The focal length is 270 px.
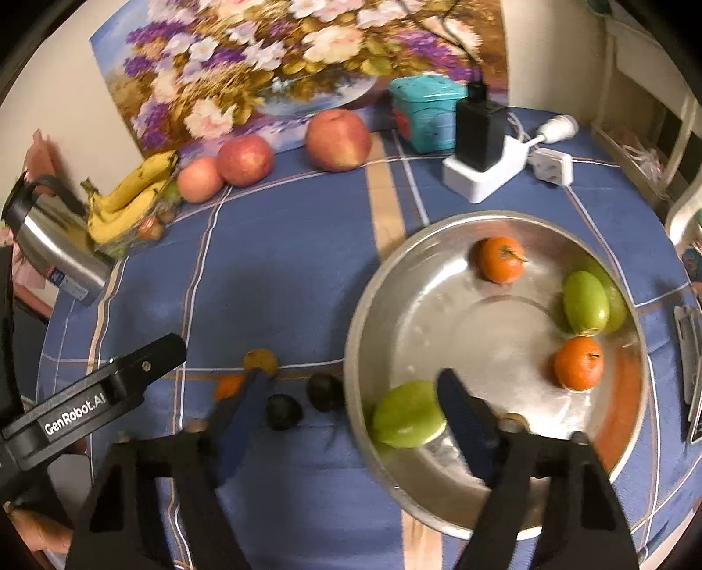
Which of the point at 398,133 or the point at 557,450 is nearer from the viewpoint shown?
the point at 557,450

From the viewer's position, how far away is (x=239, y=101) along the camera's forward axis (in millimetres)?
276

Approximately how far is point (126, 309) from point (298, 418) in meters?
0.299

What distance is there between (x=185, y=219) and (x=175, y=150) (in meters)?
0.130

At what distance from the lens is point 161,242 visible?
1.047 ft

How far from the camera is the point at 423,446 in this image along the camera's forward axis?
0.153m

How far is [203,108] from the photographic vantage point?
0.273 metres

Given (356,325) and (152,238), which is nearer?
(356,325)

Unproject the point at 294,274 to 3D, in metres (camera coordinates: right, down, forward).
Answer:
(-0.049, -0.024, 0.234)

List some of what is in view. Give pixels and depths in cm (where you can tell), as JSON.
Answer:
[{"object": "charger", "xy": [480, 127], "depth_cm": 17.3}, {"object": "green fruit", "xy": [586, 302]}, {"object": "steel bowl", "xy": [395, 280], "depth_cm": 18.6}]

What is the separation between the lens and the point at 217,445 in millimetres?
63

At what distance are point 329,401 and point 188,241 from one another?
0.276 metres

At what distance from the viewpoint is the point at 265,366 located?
0.605 feet

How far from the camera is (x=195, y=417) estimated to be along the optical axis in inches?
7.62

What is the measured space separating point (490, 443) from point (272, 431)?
0.533 ft

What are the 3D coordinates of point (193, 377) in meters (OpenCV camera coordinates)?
(-0.144, 0.070, 0.211)

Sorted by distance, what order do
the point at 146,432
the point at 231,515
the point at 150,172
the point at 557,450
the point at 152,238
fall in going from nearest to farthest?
the point at 557,450, the point at 231,515, the point at 146,432, the point at 150,172, the point at 152,238

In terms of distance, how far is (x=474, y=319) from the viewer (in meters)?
0.187
